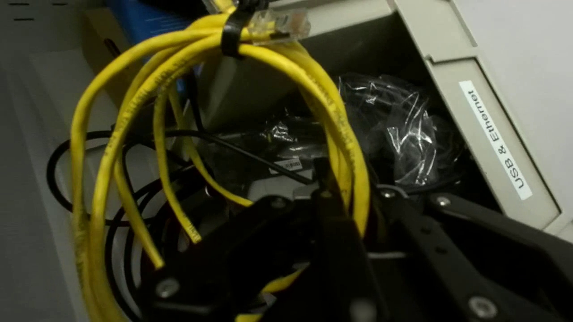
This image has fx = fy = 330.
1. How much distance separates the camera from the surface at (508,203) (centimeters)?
The camera is 17.6 centimeters from the surface at (508,203).
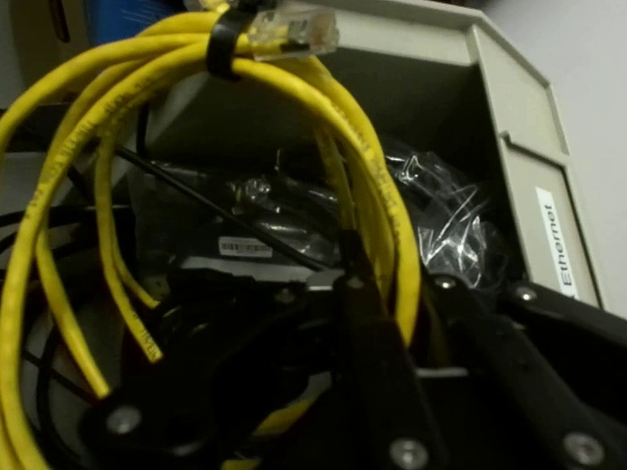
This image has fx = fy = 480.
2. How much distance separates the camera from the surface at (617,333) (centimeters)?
The camera is 10.3 centimeters from the surface at (617,333).
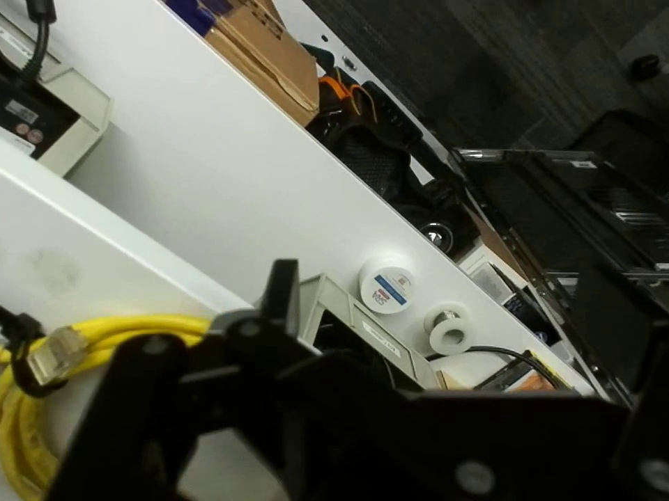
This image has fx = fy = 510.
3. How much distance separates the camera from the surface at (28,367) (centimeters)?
The camera is 19.0 centimeters from the surface at (28,367).
